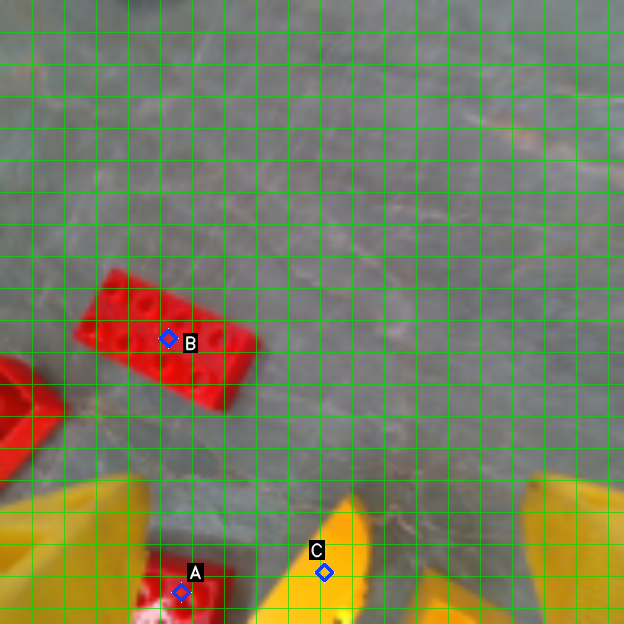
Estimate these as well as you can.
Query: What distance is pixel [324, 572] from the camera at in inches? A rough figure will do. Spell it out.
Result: six inches
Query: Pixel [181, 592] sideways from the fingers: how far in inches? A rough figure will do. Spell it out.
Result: two inches left
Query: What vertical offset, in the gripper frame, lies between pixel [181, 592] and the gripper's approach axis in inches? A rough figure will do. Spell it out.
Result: three inches down
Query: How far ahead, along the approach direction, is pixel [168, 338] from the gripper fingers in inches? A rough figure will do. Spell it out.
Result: four inches
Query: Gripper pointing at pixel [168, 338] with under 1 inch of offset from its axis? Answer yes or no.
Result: no
